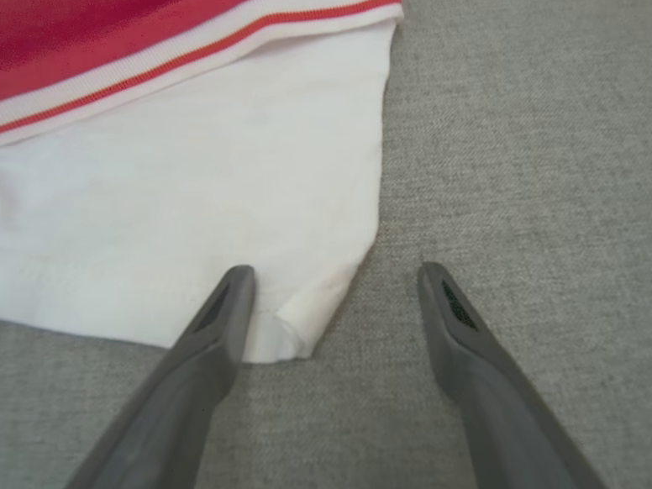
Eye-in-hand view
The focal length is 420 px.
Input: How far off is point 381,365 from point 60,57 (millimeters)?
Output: Just about 139 millimeters.
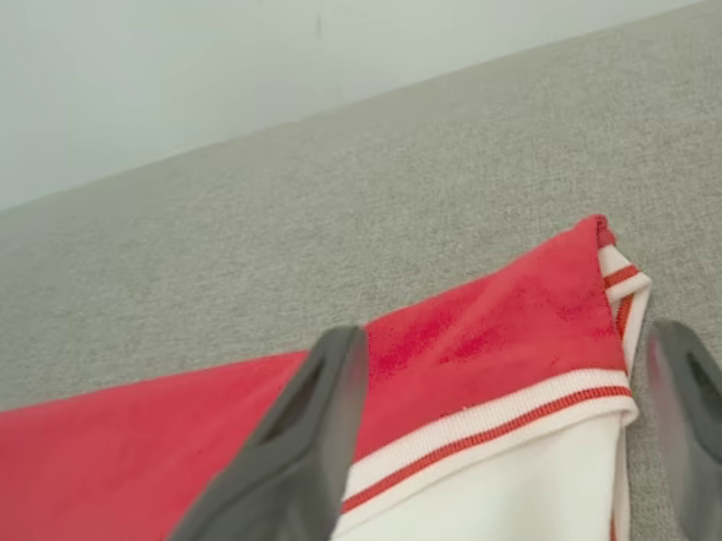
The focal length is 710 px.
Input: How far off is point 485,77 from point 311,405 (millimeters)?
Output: Just about 331 millimeters.
